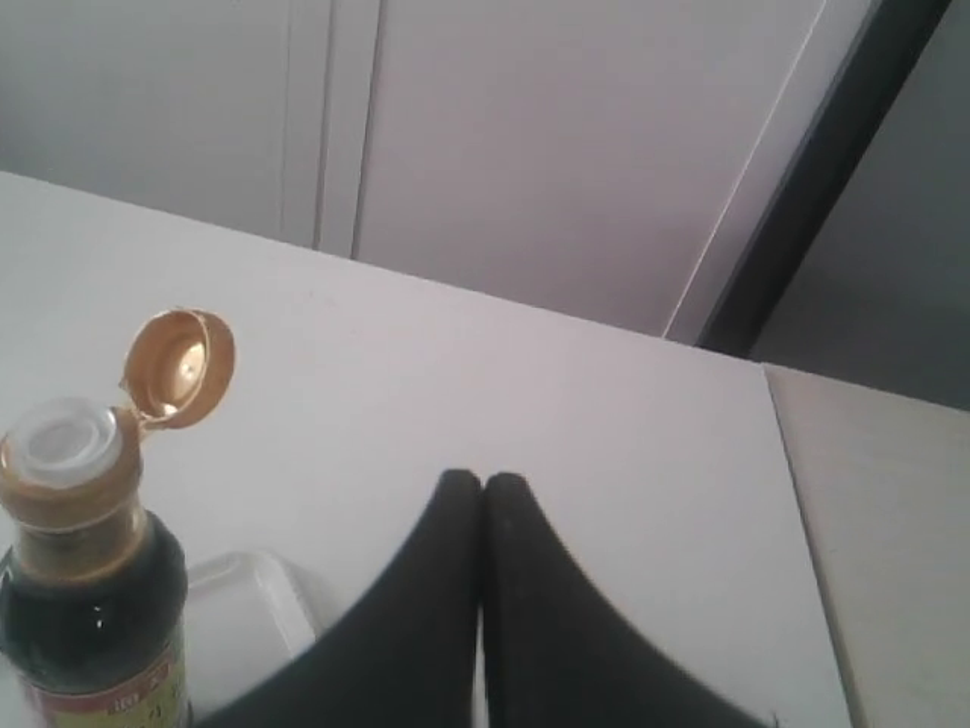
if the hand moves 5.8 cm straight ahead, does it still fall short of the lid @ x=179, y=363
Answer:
yes
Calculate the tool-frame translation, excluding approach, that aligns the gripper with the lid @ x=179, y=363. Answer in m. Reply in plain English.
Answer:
The in-plane displacement from the gripper axis to the lid @ x=179, y=363 amounts to 0.10 m left and 0.03 m down.
